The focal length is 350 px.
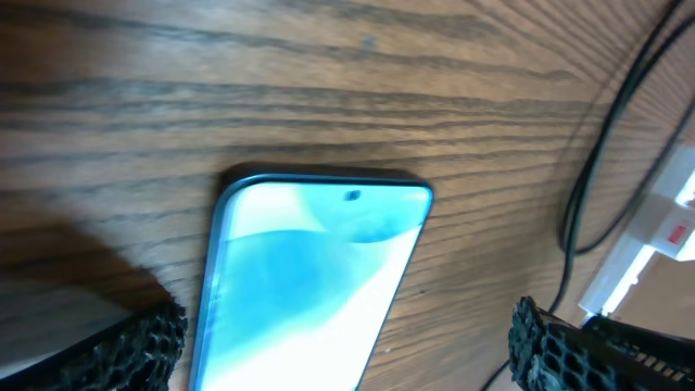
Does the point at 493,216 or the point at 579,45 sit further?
the point at 493,216

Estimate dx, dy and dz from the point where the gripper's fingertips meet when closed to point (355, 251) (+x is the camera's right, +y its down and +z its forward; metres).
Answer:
(0.003, -0.016, 0.021)

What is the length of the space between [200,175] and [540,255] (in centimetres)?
25.0

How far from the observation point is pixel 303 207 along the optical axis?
9.6cm

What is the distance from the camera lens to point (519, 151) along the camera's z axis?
0.168 m

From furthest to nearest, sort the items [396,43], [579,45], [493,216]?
[493,216], [579,45], [396,43]

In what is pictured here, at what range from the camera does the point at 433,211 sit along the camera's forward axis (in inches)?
5.86

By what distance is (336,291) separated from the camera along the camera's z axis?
120mm

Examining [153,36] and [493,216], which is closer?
[153,36]

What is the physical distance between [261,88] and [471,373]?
0.978 ft

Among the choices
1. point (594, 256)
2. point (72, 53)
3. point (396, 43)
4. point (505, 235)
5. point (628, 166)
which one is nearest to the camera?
point (72, 53)

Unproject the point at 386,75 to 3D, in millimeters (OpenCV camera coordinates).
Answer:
(11, -35, 102)

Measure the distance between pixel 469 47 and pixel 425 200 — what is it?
0.053 metres

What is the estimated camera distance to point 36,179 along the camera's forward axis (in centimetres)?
6.6

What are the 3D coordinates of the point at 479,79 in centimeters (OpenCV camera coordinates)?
(4.7, -4.2, 12.7)

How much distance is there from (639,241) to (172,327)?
1.445 feet

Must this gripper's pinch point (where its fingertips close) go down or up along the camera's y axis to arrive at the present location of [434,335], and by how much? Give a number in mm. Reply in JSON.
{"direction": "down", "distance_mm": 49}

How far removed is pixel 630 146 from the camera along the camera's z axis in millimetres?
261

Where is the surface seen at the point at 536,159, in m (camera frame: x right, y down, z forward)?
(0.098, -0.019, 0.182)

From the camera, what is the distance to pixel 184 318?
0.100 m

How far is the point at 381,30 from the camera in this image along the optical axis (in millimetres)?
95

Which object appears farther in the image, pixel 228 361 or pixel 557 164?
pixel 557 164

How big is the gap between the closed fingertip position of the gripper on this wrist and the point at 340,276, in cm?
2.4

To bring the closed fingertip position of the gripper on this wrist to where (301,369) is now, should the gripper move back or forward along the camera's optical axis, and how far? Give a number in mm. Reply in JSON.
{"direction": "forward", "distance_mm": 35}

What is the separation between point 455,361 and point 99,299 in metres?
0.238

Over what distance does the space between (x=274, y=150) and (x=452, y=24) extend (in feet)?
0.221

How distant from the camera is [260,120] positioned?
8.7 centimetres
